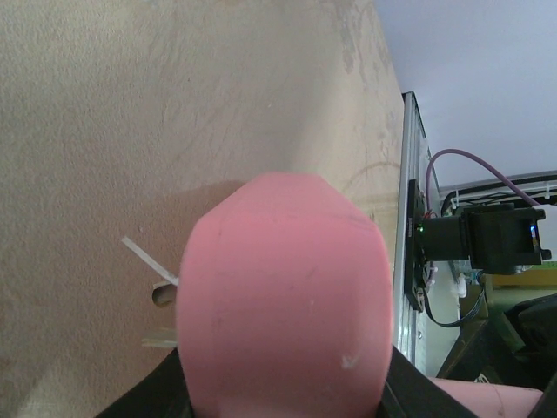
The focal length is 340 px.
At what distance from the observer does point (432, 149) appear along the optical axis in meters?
0.778

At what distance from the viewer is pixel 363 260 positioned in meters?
0.064

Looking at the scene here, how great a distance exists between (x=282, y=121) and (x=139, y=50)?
102 mm

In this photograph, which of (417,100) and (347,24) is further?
(417,100)

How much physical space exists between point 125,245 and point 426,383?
9.4cm

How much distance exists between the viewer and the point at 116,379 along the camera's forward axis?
103 millimetres

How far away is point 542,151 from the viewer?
2.395ft

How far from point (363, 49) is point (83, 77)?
1.204 feet

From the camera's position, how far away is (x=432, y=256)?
479 millimetres

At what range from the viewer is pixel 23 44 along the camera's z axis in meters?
0.092

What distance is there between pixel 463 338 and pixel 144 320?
0.492 ft

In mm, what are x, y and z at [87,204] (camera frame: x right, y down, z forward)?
(-58, -2, 102)

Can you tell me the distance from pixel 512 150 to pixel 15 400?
0.894 meters

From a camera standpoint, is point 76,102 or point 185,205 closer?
point 76,102

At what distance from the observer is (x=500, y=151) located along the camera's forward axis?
746 mm

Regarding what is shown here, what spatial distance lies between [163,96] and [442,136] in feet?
2.425

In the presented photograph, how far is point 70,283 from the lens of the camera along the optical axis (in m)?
0.095

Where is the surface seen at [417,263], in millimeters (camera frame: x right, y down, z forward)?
(190, 73, 467)

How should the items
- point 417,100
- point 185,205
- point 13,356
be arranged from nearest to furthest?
point 13,356 → point 185,205 → point 417,100

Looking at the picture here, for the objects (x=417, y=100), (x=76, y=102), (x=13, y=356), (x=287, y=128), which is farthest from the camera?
(x=417, y=100)

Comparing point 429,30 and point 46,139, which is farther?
point 429,30

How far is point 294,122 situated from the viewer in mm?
225

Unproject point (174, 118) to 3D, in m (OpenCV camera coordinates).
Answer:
(-0.042, -0.037, 0.136)
